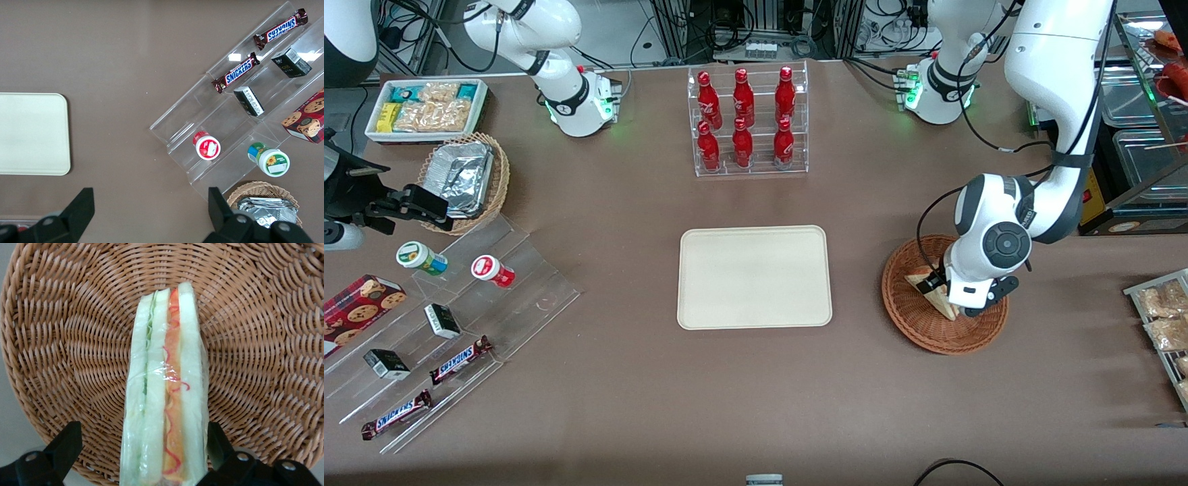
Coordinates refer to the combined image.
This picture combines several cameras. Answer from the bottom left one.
Please check if the fingers are aligned to the round reddish-brown wicker basket near (66, 330) within 5 centimetres. Answer yes or no.
=> No
In gripper-forward terms, how far away is the round reddish-brown wicker basket near (66, 330) from the tips? Use centimetres.
=> 7.6
Do I correct left or right to get aligned with the sandwich near (166, 398)?
=> right
Seen from my wrist camera, is the sandwich near (166, 398) above or below my line, and how far? Use centimetres. Count down as positive.
=> -3.2
